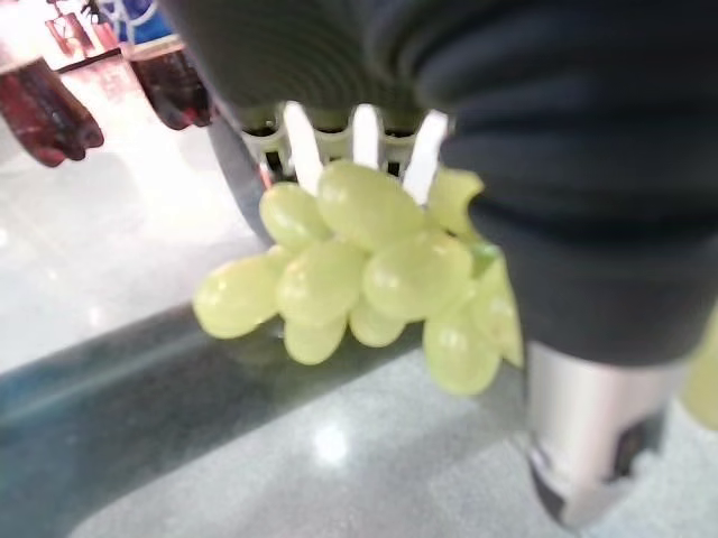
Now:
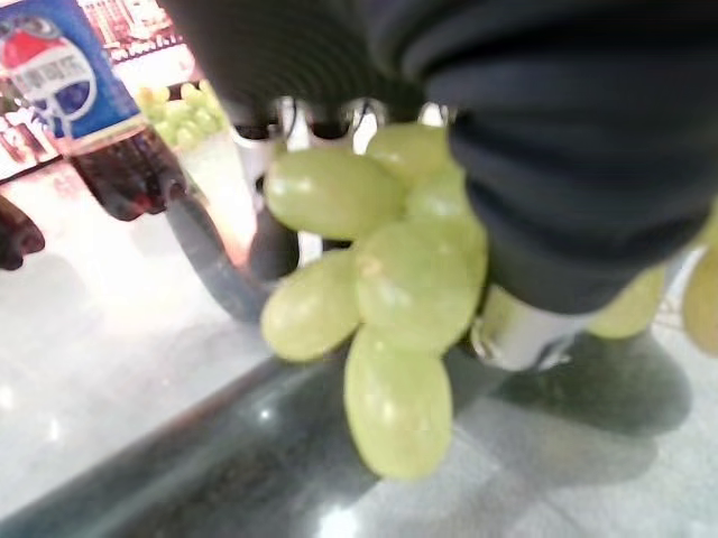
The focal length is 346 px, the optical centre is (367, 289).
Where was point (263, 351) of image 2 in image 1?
hidden
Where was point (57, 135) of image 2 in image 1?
[121, 38]
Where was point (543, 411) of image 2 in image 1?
hidden
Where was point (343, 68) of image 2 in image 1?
on the gripper
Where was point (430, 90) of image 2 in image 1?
on the gripper
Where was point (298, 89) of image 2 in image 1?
on the gripper
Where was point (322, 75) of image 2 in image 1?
on the gripper
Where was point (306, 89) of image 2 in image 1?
on the gripper
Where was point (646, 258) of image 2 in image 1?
on the gripper
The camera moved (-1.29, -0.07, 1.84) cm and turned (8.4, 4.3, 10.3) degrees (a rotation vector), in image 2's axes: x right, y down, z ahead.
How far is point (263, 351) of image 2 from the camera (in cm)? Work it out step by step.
In image 1: hidden, so can't triangulate
Estimated depth ≈ 14.8 cm
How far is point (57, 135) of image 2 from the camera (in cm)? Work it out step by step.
In image 1: (121, 38)
Lens distortion: small
With the camera's turn undone = (121, 38) rotated by (-8.4, -4.3, -10.3) degrees = (66, 143)
Shift in x = 66 - 57 = 9 px, too small to triangulate
Estimated depth ≈ 22.3 cm
